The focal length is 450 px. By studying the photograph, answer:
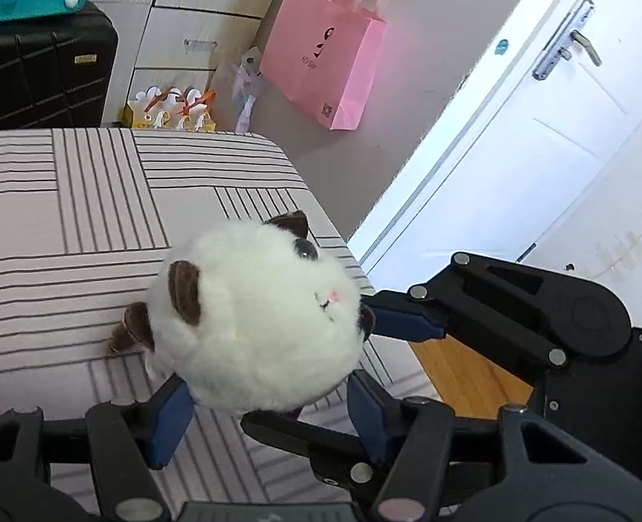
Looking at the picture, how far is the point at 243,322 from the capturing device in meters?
0.12

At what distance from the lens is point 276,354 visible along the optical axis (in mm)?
126

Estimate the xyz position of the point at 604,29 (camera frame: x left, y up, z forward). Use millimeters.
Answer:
(-624, 494, 721)

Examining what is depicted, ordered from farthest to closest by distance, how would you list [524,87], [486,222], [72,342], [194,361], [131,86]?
[486,222] > [131,86] > [524,87] > [72,342] > [194,361]

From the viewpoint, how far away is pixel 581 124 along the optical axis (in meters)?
1.00

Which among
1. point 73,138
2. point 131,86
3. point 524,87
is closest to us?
point 73,138

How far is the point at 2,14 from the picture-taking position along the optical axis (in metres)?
0.54

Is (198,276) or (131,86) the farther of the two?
(131,86)

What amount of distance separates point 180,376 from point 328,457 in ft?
0.17

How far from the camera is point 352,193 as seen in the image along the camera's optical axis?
0.97 meters

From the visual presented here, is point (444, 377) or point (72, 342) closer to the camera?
point (72, 342)

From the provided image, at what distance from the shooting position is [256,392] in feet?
0.42

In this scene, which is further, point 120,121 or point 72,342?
point 120,121

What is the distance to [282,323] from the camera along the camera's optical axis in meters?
0.13

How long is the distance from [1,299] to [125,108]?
1.03m

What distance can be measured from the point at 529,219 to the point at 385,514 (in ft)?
4.79

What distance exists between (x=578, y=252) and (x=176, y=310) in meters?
1.65

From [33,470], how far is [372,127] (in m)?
0.90

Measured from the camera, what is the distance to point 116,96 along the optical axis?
40.67 inches

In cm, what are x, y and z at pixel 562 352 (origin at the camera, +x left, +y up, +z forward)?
(-8.8, -3.2, 14.2)

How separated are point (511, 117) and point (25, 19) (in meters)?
0.97

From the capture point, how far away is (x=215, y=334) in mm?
124

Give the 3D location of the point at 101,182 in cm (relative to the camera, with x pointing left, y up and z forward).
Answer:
(15.5, 5.8, 28.8)
